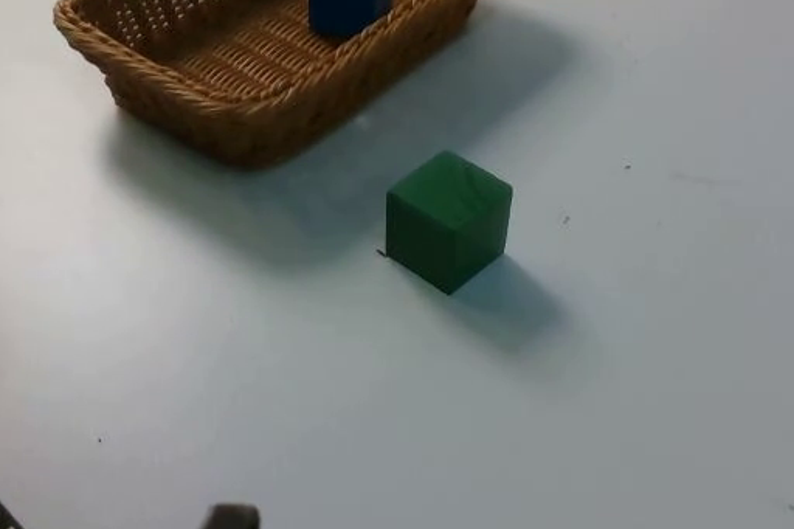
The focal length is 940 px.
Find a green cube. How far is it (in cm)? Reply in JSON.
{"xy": [450, 207], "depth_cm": 50.0}
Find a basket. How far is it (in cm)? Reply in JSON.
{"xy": [196, 33], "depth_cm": 69.6}
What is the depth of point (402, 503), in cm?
43.9
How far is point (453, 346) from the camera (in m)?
0.501
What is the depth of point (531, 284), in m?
0.530
